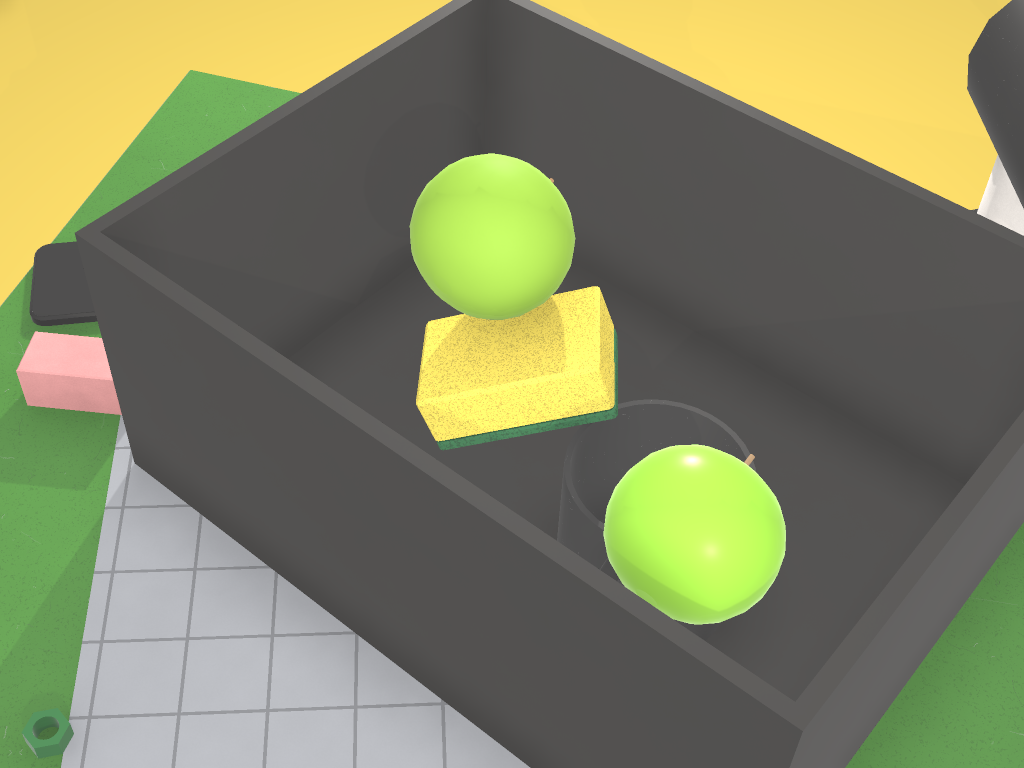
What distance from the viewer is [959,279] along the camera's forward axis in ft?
2.33

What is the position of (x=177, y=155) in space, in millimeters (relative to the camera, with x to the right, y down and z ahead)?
(-232, -158, 973)

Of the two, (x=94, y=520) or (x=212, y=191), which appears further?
(x=94, y=520)

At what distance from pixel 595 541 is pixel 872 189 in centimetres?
23.3

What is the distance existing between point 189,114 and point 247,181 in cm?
30.5

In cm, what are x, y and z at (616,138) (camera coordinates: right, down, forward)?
(6.1, -14.2, 81.4)

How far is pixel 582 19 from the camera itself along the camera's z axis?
7.413 feet

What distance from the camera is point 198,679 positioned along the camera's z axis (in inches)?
27.31

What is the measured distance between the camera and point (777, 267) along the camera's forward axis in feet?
2.59

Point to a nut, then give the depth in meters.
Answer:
[53,742], 0.657 meters

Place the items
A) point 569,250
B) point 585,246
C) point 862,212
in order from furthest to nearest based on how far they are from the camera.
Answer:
point 585,246
point 862,212
point 569,250

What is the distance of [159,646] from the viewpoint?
70.6 centimetres

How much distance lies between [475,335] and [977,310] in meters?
0.26

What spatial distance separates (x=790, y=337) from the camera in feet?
2.67

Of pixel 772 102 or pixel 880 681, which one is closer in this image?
pixel 880 681

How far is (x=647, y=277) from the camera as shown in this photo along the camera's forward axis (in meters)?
0.87

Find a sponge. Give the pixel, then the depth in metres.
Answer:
(519, 371), 0.675 metres

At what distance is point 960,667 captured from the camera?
71.3cm

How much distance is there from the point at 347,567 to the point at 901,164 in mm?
1553
